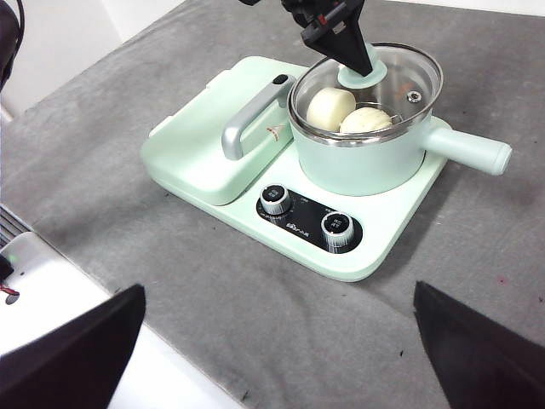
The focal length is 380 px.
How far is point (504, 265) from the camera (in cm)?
41.4
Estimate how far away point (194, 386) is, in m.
0.398
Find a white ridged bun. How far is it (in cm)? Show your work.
Pixel: (366, 120)
Edges: (343, 121), (391, 118)
Size in pixels = sqrt((391 - 343)^2 + (121 - 118)^2) = 48 px
Actual size: about 5.3 cm
Depth = focal length * actual size / size in pixels = 380 * 5.3 / 48 = 42.0 cm
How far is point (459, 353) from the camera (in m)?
0.096
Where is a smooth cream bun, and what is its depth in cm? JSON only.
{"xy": [330, 107], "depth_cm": 43.9}
